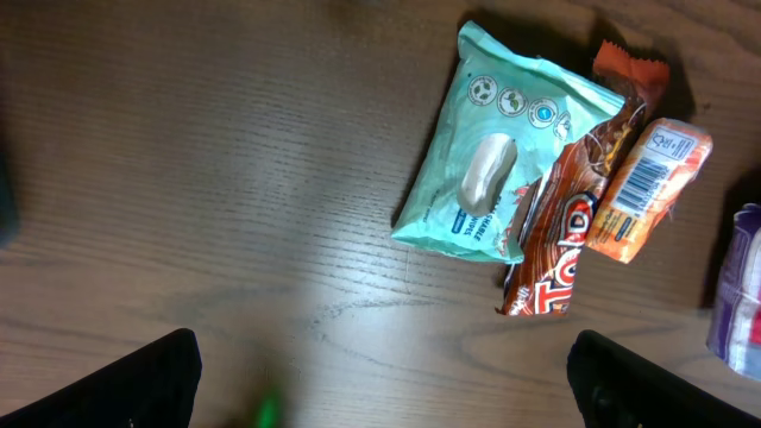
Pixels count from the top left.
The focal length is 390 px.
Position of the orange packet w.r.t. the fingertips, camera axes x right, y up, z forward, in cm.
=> (14.2, 4.7, 10.9)
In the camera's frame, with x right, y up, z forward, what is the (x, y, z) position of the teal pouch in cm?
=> (5.5, 3.2, 18.9)
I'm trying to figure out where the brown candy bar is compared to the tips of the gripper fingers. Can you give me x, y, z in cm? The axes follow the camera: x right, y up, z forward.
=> (10.2, 2.4, 12.4)
